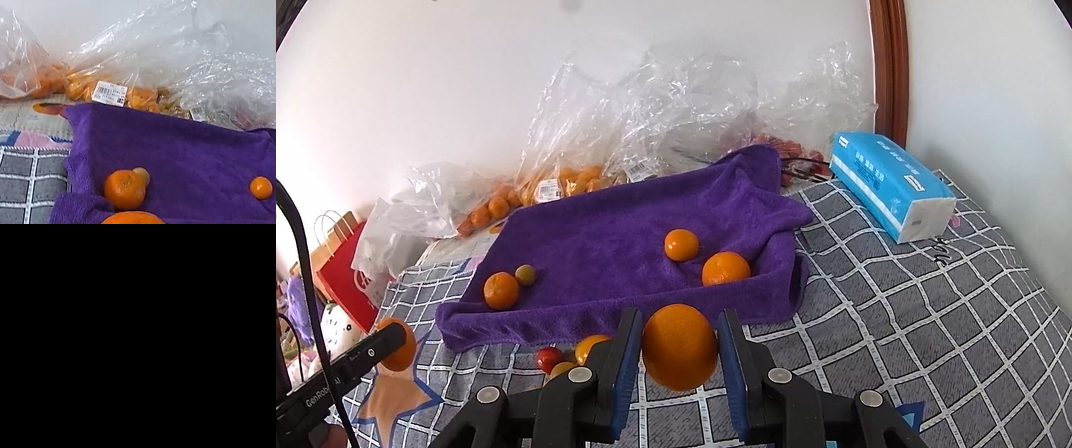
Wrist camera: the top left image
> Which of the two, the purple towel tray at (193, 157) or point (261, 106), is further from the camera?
point (261, 106)
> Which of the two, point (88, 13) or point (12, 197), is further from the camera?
point (88, 13)
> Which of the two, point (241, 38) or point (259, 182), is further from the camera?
point (241, 38)
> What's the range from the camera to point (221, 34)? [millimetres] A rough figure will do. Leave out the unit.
514
